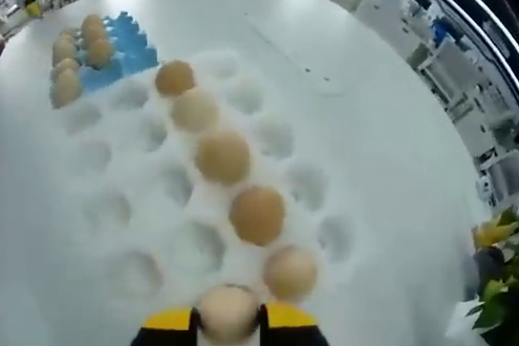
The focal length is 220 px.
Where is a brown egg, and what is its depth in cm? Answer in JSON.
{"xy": [258, 209], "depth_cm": 14.9}
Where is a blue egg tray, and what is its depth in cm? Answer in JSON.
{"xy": [136, 55], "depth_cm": 21.6}
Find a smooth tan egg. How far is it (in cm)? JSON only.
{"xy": [290, 269], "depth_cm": 14.0}
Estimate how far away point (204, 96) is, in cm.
18.1
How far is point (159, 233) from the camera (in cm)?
15.1
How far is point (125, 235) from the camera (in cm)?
14.8
